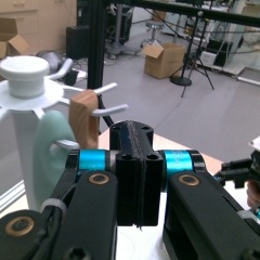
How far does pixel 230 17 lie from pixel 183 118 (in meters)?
1.296

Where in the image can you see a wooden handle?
(86, 116)

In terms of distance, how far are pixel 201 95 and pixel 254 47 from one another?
191.5cm

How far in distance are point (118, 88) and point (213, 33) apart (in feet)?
5.634

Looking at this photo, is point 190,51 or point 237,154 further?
point 190,51

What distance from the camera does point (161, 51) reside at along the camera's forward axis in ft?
9.519

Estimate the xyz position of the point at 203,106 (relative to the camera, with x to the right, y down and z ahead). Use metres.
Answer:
(0.769, -0.249, 2.590)

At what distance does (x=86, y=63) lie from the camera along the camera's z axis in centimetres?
318.8

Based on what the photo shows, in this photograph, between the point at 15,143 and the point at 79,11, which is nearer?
the point at 15,143

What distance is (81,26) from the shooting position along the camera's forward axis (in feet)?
10.695

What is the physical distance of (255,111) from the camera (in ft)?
8.770

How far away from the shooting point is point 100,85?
5.271 ft

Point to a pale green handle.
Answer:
[53,151]

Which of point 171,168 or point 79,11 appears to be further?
point 79,11

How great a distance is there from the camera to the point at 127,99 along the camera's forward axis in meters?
2.500

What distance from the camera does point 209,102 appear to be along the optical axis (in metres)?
2.718

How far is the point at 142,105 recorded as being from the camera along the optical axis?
2436mm

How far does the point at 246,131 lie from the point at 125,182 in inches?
95.92

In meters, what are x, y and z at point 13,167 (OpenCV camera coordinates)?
(-0.753, 0.242, 1.446)
